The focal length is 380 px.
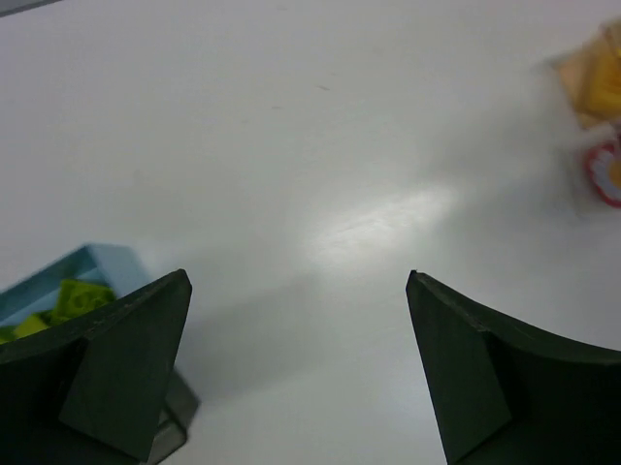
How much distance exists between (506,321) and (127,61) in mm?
377

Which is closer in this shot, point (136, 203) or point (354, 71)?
point (136, 203)

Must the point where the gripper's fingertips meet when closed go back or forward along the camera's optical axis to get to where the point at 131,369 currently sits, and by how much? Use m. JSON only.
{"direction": "back", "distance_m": 0.046}

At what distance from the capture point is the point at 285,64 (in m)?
0.355

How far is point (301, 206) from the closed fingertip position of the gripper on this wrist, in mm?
201

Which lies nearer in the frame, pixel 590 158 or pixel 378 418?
pixel 378 418

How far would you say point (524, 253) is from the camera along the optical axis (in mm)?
358

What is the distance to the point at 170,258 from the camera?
0.334 m

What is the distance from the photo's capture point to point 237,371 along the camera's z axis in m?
0.331

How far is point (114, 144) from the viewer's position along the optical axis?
1.106 feet

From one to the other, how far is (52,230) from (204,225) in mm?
130

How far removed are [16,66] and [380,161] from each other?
0.337 metres

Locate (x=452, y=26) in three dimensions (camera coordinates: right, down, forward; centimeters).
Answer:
(13.6, -20.3, 37.0)

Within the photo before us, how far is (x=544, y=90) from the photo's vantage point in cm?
37.3

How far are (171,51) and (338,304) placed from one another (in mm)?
278

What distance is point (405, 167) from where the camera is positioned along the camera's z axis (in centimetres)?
35.6

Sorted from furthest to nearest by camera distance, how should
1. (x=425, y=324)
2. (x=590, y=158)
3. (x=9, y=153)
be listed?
1. (x=590, y=158)
2. (x=9, y=153)
3. (x=425, y=324)

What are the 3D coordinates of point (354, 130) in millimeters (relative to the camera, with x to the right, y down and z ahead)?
(38, -96, 355)

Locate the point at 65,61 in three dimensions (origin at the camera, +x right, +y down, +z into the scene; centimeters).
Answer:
(-22.4, -15.5, 33.9)

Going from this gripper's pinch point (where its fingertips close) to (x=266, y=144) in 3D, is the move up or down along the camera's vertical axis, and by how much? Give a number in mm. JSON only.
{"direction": "up", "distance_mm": 99}

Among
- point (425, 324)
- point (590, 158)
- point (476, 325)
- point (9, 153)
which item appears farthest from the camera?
point (590, 158)

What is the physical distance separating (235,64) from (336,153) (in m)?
0.125

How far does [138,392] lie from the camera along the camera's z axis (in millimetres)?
107

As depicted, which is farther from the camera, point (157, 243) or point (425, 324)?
point (157, 243)

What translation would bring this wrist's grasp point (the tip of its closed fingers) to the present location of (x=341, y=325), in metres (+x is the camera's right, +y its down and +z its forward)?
(0.031, 0.064, 0.191)

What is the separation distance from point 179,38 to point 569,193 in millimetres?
399

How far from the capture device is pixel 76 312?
11.32 inches
